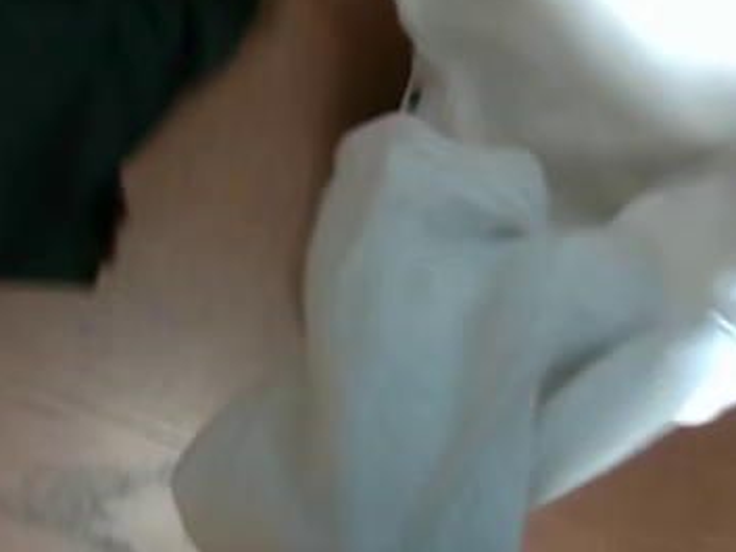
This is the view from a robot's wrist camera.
which farther the spot at pixel (3, 40) vs the spot at pixel (695, 432)	The spot at pixel (695, 432)
spatial distance the spot at pixel (292, 176) to the spot at pixel (618, 503)	0.215 m
the spot at pixel (21, 219) depth from viewpoint	0.215 m
the spot at pixel (182, 344) observed depth	0.289 m
the spot at pixel (292, 176) camera distance	0.291 m
